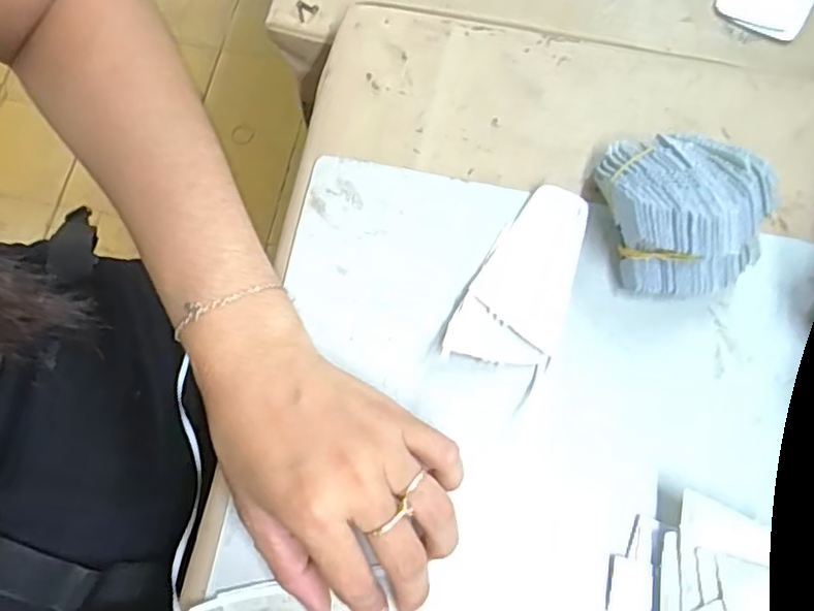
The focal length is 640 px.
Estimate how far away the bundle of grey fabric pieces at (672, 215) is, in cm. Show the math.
Endpoints: (594, 182), (774, 182)
Actual span: about 9.4 cm
Span in pixels = 774 - 594 = 180 px
Depth = focal length * actual span / span in pixels = 640 * 9.4 / 180 = 33.4 cm
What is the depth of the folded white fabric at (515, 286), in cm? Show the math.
Endpoints: (548, 185), (492, 363)
Actual span: about 10.0 cm
Span in pixels = sqrt((548 - 492)^2 + (363 - 185)^2) = 187 px
Depth = focal length * actual span / span in pixels = 640 * 10.0 / 187 = 34.2 cm
